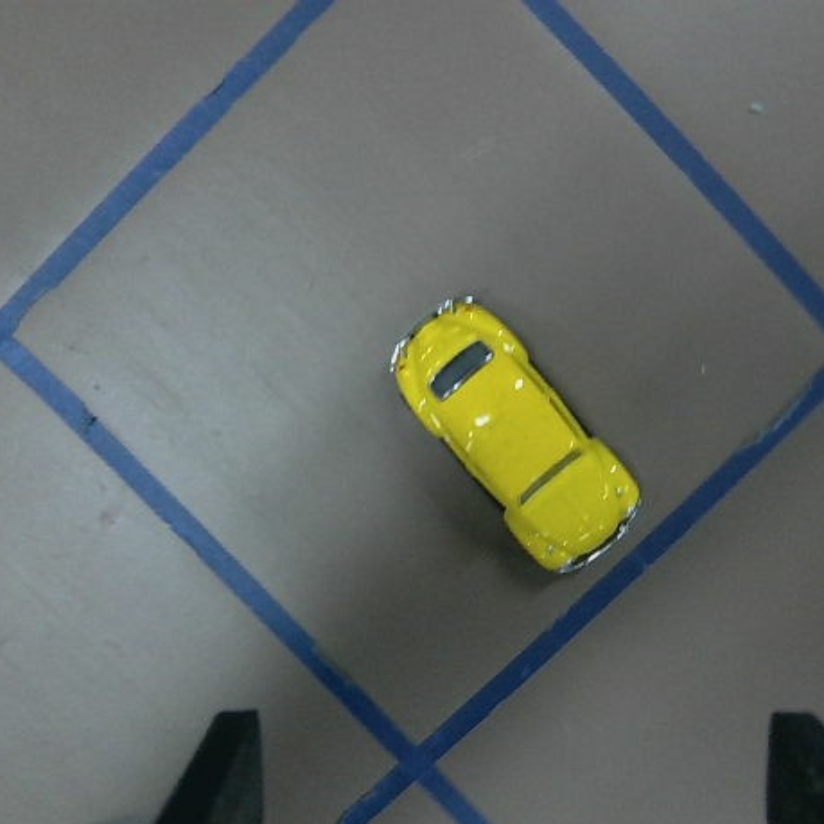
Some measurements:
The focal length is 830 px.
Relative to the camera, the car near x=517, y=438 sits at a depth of 299 millimetres.
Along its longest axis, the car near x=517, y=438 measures 112 millimetres.
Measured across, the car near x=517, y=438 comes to 42 millimetres.
